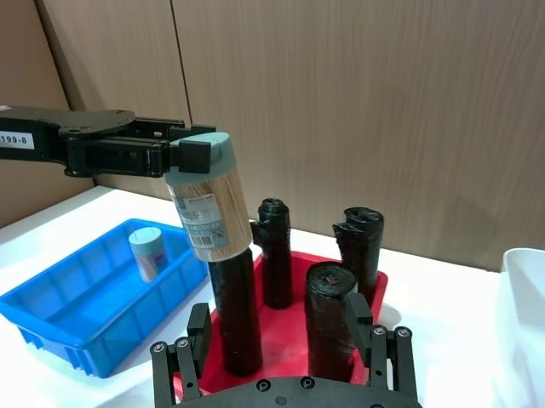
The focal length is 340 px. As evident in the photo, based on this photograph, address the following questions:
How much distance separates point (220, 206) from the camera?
0.223m

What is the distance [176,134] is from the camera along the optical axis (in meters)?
0.249

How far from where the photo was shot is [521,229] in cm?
48.7

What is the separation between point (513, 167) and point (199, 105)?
0.538 m

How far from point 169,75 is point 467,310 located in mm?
660

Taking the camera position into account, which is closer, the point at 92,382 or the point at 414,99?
the point at 92,382

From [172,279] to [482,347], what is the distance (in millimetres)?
414

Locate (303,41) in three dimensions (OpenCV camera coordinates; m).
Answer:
(0.050, -0.254, 0.518)

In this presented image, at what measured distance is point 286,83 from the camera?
561 millimetres

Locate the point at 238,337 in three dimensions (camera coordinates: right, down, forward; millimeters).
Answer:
(-35, 143, 360)

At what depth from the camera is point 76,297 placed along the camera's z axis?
1.688 ft

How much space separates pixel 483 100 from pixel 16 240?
887 mm

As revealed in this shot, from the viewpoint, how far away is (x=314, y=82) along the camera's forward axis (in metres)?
0.537

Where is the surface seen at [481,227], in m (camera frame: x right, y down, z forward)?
(0.324, 0.035, 0.512)

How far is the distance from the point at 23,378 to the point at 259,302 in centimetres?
30.4

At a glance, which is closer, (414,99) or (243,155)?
(414,99)

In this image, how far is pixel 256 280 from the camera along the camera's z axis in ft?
1.524

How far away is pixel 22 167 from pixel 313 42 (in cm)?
71.4

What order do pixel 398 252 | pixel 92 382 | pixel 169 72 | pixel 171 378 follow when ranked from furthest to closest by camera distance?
1. pixel 169 72
2. pixel 398 252
3. pixel 92 382
4. pixel 171 378

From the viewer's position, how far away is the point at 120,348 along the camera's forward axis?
40.8 centimetres

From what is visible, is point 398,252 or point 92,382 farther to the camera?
point 398,252

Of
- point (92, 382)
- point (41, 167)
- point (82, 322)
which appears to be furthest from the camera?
point (41, 167)

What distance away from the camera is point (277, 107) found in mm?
587
